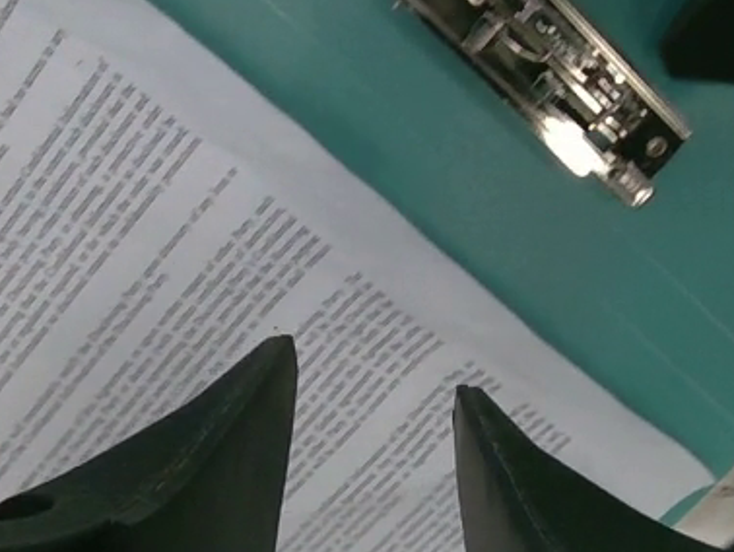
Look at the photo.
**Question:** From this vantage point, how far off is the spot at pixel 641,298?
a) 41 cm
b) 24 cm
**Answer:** b

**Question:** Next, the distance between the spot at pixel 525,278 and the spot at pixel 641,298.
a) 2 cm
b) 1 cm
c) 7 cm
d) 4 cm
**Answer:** d

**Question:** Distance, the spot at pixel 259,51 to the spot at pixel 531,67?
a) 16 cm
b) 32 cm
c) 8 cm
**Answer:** c

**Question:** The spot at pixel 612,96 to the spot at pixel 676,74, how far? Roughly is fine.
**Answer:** 2 cm

